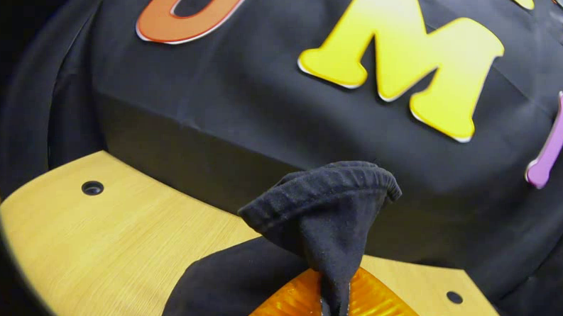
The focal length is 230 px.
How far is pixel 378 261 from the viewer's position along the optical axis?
50.4 cm

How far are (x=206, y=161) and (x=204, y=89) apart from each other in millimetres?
165

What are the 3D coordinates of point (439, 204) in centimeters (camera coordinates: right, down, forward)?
(35.8, 12.0, 41.8)

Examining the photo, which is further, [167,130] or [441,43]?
[167,130]

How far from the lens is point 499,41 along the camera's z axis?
28.2 centimetres

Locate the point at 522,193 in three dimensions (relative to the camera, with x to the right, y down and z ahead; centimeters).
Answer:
(68.2, 10.3, 36.7)

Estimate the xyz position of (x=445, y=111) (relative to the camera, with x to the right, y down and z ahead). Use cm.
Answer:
(31.9, -11.6, 36.1)

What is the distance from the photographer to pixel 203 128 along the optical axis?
442 mm

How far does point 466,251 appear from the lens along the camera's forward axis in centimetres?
45.7

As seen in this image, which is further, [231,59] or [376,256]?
[376,256]

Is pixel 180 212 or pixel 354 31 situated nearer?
pixel 354 31

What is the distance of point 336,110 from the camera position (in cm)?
39.7

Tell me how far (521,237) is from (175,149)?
110.7 cm

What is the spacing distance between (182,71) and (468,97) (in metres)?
0.602

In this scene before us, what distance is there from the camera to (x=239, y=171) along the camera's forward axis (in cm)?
45.7

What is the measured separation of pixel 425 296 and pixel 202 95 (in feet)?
2.446

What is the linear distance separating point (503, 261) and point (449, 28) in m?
0.897

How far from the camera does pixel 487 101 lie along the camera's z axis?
13.15 inches

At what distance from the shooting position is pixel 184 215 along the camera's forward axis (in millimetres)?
520

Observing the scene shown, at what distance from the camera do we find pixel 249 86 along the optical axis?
407 millimetres

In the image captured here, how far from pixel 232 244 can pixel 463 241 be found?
0.632 m
